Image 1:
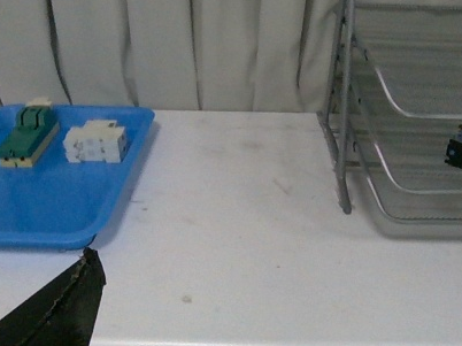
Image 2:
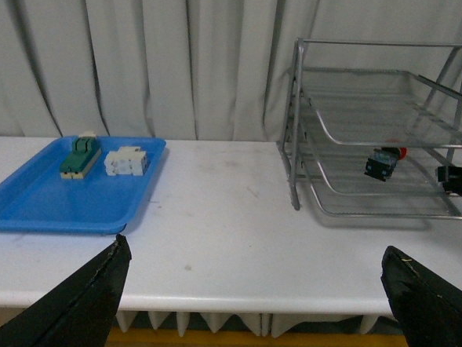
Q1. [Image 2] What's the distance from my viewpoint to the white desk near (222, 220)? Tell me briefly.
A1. 51.4 centimetres from the camera.

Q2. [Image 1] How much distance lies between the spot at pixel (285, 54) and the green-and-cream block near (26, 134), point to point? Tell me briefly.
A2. Around 38.9 centimetres.

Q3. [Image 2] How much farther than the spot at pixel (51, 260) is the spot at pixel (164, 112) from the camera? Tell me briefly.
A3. About 28.9 centimetres further away.

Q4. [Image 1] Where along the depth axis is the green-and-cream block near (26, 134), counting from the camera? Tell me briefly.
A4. Looks like 63.2 centimetres.

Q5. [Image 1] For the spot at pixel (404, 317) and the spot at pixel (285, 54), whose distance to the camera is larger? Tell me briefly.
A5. Farther: the spot at pixel (285, 54)

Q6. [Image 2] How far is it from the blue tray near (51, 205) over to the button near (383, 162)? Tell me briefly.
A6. They're about 56.1 centimetres apart.

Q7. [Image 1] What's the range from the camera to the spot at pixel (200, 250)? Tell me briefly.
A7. It's about 48.5 centimetres away.

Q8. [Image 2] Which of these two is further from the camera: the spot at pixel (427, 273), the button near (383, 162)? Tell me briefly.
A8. The button near (383, 162).

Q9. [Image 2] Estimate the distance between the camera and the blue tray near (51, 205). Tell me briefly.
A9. That's 54.1 centimetres.

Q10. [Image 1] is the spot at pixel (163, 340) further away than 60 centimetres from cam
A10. no

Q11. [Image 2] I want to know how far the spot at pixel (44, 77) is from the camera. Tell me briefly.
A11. I'd say 67.2 centimetres.

